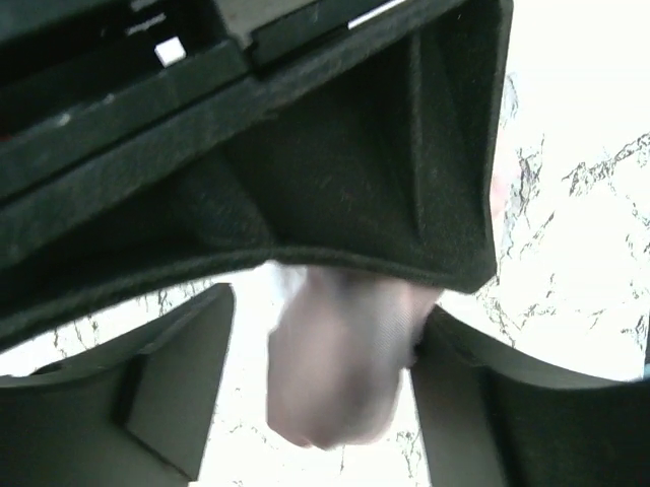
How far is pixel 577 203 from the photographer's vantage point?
0.19m

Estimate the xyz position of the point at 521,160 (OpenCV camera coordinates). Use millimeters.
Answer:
(94, -42, 192)

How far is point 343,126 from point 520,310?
0.17 meters

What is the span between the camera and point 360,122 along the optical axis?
0.248ft

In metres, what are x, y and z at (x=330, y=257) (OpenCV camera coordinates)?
(0.001, 0.002, 0.073)

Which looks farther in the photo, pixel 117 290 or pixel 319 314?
pixel 319 314

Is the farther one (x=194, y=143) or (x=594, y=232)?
(x=594, y=232)

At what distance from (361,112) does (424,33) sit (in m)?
0.02

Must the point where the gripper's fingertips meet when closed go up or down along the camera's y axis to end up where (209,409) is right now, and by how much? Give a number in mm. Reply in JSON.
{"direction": "down", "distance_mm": 32}

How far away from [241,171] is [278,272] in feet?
0.49

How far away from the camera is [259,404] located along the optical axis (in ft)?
0.72

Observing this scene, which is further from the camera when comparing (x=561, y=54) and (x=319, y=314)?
(x=561, y=54)

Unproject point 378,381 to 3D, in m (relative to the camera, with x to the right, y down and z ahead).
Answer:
(0.014, 0.036, 0.108)

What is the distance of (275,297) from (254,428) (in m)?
0.08

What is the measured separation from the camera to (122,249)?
54mm

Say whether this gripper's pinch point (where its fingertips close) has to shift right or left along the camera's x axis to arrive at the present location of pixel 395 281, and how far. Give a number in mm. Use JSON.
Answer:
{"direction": "right", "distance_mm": 24}

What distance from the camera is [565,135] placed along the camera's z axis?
0.617 feet

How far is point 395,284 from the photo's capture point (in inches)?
4.03

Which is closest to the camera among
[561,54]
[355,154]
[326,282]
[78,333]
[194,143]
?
[194,143]

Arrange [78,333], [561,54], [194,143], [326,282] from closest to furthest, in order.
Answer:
[194,143] < [326,282] < [561,54] < [78,333]

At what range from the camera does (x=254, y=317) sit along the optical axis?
0.707 ft

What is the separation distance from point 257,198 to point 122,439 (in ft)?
0.17

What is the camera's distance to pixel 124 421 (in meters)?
0.07

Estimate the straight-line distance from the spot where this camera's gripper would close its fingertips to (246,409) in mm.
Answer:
109

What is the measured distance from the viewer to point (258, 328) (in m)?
0.22

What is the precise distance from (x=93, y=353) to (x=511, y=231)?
0.596 feet

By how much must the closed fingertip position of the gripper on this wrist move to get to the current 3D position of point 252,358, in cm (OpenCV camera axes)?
(-3.5, 4.2, 6.9)
